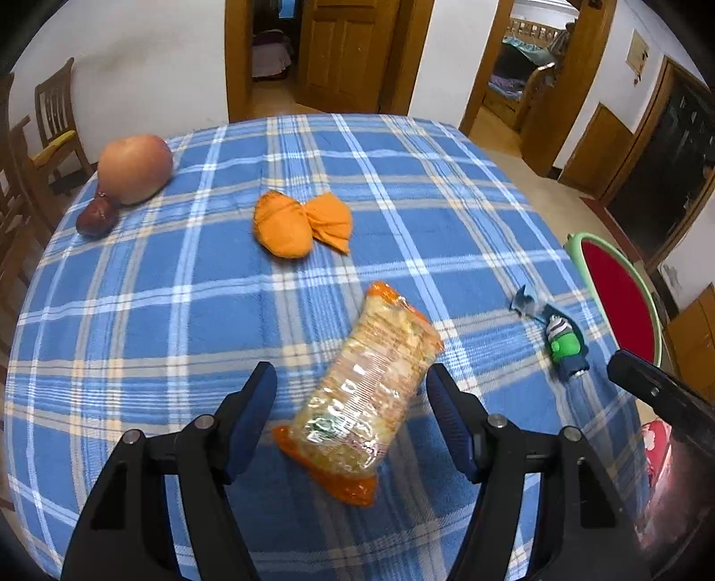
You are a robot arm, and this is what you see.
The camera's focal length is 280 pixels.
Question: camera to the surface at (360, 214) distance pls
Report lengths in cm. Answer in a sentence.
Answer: From where the picture was taken, the surface at (360, 214) is about 20.1 centimetres away.

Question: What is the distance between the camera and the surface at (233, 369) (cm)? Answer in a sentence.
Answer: Looking through the camera, the surface at (233, 369) is about 12.6 centimetres away.

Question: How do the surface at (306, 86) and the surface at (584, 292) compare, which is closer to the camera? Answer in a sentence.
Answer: Between the surface at (306, 86) and the surface at (584, 292), the one closer to the camera is the surface at (584, 292).

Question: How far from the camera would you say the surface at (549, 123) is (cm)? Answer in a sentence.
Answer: Relative to the camera, the surface at (549, 123) sits at a depth of 143.2 centimetres.

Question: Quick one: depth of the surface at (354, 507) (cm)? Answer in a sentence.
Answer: From the lens, the surface at (354, 507) is about 9.6 centimetres away.

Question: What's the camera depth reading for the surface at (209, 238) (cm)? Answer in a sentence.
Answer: The image puts the surface at (209, 238) at a depth of 17.2 centimetres.

